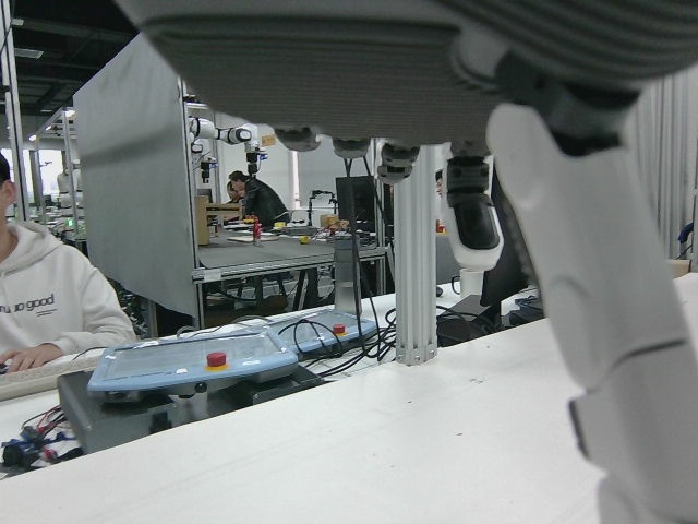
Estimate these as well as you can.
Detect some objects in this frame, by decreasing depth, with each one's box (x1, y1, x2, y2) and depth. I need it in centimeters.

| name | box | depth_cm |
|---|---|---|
| white keyboard | [0, 356, 101, 401] | 92.3 |
| aluminum profile post | [394, 147, 436, 366] | 74.4 |
| gray metal box | [58, 371, 180, 453] | 65.2 |

